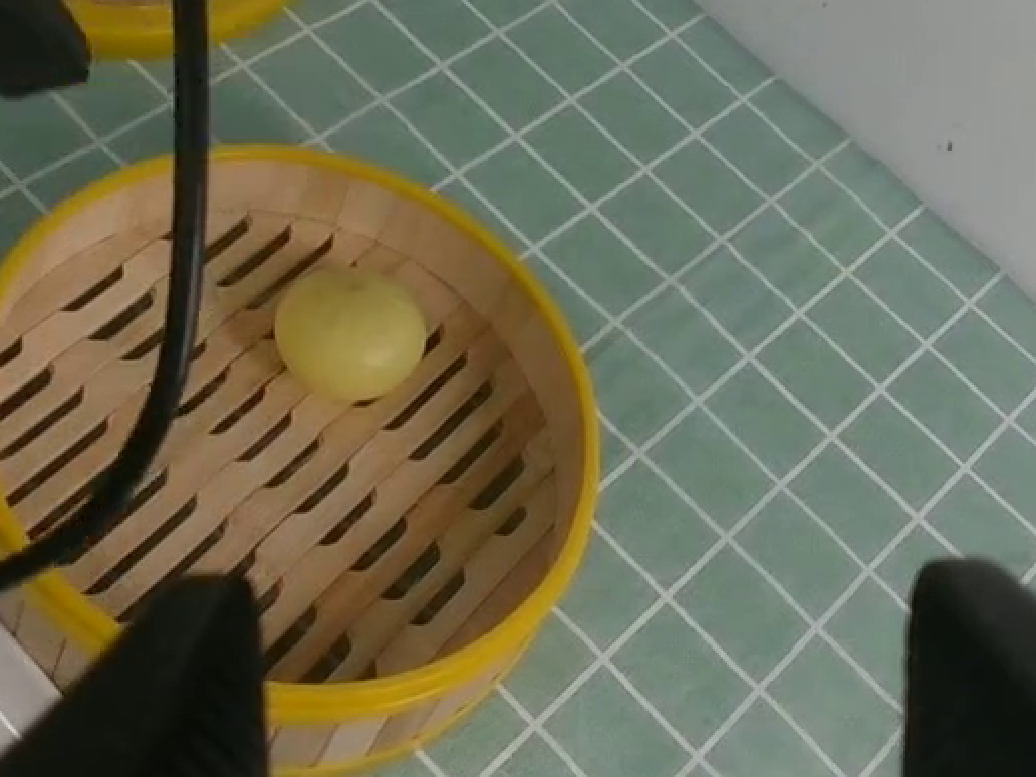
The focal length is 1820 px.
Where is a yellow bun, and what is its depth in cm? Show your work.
Pixel: (352, 326)
Endpoints: (276, 331), (424, 341)
Size in the image = sqrt((424 - 276)^2 + (341 - 331)^2) = 148 px
Real size ≈ 5.4 cm
Distance = focal length * real size / size in the image = 1820 * 5.4 / 148 = 66.4 cm
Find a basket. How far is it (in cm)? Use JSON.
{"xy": [396, 512], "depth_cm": 65.6}
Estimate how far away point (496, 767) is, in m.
0.644
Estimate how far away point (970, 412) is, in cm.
82.0
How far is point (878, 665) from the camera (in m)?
0.721
